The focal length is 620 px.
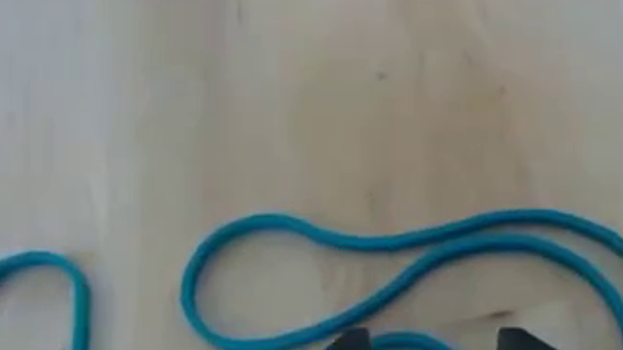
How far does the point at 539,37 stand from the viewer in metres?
0.140

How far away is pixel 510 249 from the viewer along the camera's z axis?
11.6 centimetres

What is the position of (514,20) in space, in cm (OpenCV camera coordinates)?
(4.7, -3.5, 14.3)

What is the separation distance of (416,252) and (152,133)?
6.6 centimetres

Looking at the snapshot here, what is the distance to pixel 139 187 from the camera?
0.140 metres

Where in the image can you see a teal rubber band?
(393,262)

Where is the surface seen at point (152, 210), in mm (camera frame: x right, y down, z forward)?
(-33, 8, 136)

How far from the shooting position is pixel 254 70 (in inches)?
5.92

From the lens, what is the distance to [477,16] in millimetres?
146

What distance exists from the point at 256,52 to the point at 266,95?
0.013 metres

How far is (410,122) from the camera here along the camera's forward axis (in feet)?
0.444

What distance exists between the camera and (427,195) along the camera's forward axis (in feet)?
0.412

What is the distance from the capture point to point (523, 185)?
0.122 meters

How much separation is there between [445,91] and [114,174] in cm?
7.5
